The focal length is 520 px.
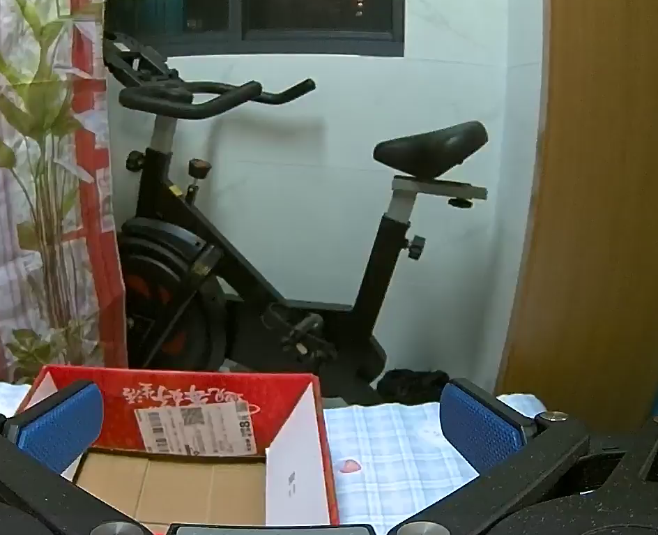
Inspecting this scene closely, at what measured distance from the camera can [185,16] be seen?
1.488 m

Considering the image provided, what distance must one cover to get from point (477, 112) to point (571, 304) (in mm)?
681

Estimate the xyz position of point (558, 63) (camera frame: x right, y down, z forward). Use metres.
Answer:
(0.330, -0.282, 0.643)

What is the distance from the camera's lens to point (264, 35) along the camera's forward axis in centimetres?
142.3

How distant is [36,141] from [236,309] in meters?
0.647

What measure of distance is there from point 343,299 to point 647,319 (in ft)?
2.924

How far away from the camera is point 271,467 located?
536mm

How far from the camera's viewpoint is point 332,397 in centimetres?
128.7

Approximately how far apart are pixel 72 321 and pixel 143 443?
0.583 m

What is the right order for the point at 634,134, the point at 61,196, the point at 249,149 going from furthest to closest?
the point at 249,149 → the point at 61,196 → the point at 634,134

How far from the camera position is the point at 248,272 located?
48.41 inches

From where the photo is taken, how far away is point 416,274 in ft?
4.704

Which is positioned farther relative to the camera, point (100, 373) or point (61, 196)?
point (61, 196)

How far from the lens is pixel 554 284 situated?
75.4cm

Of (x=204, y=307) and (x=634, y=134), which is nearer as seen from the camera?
(x=634, y=134)

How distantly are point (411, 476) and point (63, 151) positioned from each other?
870mm

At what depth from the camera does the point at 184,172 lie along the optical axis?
4.097 ft

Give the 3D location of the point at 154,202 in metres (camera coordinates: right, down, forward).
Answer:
(-0.425, -0.159, 1.218)

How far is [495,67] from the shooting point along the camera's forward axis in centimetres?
121.1

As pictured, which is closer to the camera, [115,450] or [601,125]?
[115,450]

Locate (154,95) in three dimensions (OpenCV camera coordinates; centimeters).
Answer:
(-34.9, -35.1, 97.6)

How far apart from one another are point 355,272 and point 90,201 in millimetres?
735

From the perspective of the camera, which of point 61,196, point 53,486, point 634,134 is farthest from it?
point 61,196
